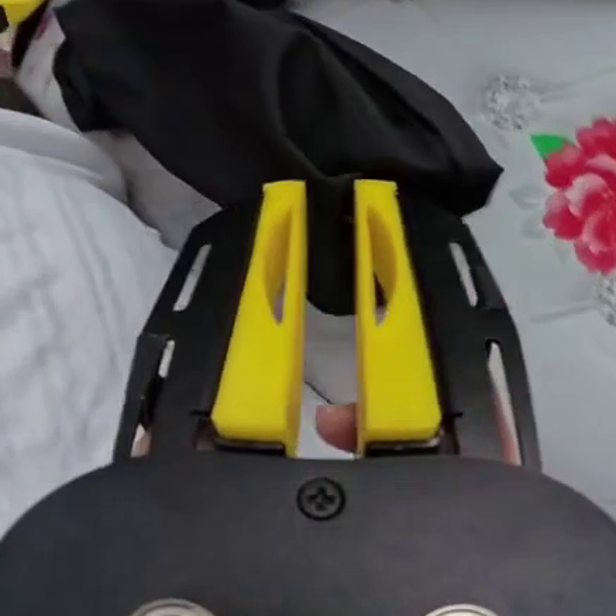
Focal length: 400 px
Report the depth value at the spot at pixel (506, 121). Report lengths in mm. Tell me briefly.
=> The estimated depth of the spot at pixel (506, 121) from the camera is 190 millimetres.
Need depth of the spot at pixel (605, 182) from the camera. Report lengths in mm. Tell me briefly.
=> The camera sees the spot at pixel (605, 182) at a depth of 166 millimetres.
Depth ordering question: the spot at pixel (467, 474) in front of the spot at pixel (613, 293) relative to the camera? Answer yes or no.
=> Yes.
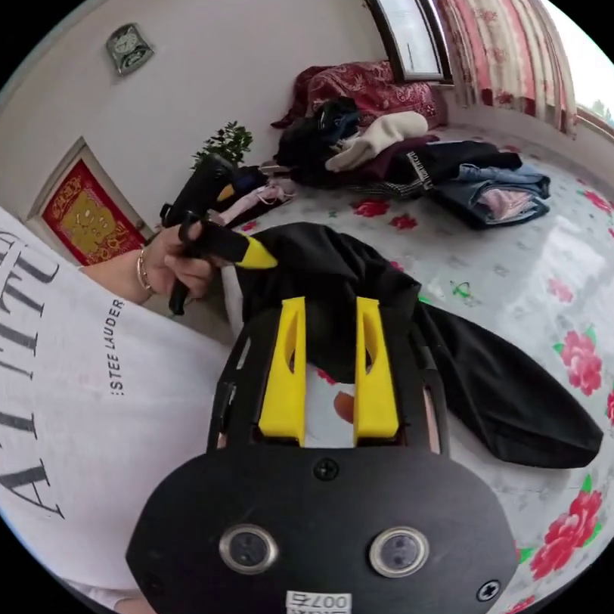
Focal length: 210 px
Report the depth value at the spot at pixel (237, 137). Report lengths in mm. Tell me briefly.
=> The estimated depth of the spot at pixel (237, 137) from the camera is 996 millimetres.
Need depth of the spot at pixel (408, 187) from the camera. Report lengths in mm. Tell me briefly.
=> The camera sees the spot at pixel (408, 187) at a depth of 629 millimetres.
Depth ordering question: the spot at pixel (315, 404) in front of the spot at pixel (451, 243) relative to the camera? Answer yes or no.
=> Yes.
